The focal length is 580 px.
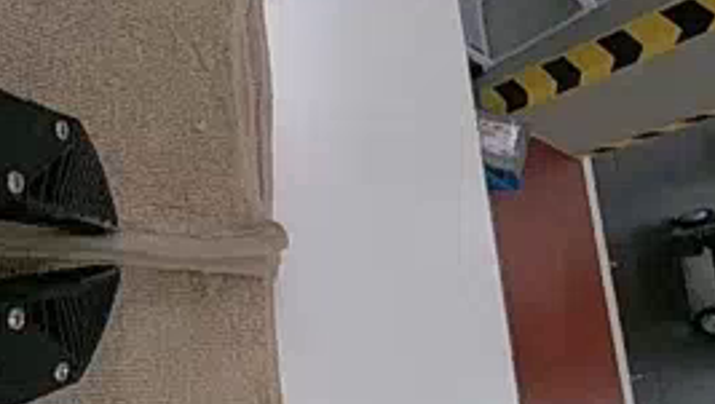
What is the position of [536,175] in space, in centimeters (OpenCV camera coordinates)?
(74.4, -10.7, 251.1)

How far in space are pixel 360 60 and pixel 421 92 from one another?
0.060 metres

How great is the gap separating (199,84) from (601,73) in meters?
1.955

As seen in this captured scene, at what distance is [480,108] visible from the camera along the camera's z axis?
2259 millimetres

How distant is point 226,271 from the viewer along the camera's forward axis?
0.247 m

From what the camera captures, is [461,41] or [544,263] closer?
[461,41]

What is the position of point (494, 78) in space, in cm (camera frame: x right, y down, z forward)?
(49.1, -44.4, 219.8)

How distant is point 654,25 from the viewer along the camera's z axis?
1.846 meters

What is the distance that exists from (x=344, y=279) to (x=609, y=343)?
262.3cm

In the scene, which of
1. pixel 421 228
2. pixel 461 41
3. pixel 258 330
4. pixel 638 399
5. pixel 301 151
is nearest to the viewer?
pixel 258 330

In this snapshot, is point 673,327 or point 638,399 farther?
point 673,327

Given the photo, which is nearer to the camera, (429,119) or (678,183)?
(429,119)

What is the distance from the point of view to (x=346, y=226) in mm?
324

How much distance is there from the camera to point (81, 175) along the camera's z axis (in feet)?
0.577

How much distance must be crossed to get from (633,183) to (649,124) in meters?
1.028

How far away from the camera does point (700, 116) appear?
2412 mm

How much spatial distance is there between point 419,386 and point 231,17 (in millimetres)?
223

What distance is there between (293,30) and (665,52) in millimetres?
1911

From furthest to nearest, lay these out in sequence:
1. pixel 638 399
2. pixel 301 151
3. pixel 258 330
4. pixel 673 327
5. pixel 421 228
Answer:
pixel 673 327 → pixel 638 399 → pixel 421 228 → pixel 301 151 → pixel 258 330

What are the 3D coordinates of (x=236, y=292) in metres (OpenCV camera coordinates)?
(-0.053, 0.040, 0.251)

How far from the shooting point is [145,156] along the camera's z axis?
23.8 centimetres

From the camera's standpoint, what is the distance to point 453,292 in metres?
0.379

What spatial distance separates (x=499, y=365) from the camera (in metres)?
0.393
